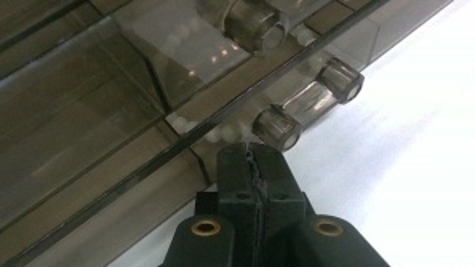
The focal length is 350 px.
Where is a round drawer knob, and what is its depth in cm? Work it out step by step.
Location: (275, 130)
Endpoints: (259, 113), (293, 144)
Size in the image = √((293 - 259)² + (144 - 113)²) = 46 px
Actual size ≈ 1.2 cm
Distance from the camera = focal length · actual size / size in the image = 350 · 1.2 / 46 = 9.1 cm
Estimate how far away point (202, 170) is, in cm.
9.3
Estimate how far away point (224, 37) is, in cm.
7.8
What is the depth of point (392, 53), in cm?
12.4
